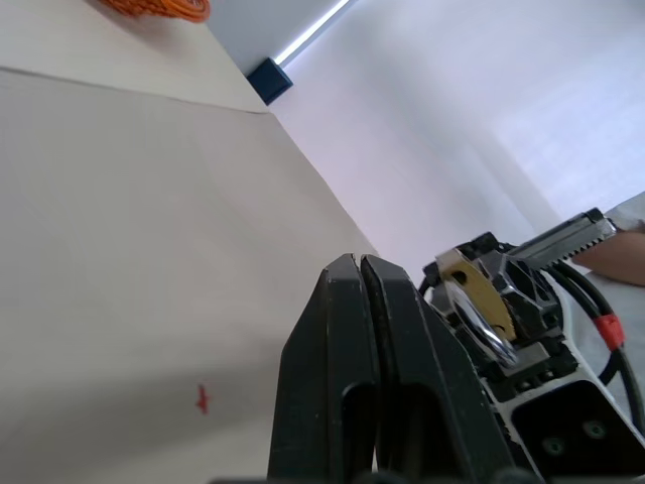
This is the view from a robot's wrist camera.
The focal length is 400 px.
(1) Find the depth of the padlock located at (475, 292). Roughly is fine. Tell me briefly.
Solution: About 142 mm.
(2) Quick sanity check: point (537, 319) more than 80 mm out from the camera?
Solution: yes
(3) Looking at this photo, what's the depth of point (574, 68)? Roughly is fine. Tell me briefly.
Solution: Roughly 854 mm.
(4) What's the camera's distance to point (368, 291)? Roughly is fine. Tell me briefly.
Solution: About 78 mm.
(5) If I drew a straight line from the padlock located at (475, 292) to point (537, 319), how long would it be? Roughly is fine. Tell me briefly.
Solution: Just about 29 mm.
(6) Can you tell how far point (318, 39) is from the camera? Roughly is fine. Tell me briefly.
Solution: Its depth is about 977 mm.
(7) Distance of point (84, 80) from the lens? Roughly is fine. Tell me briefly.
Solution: Close to 289 mm.
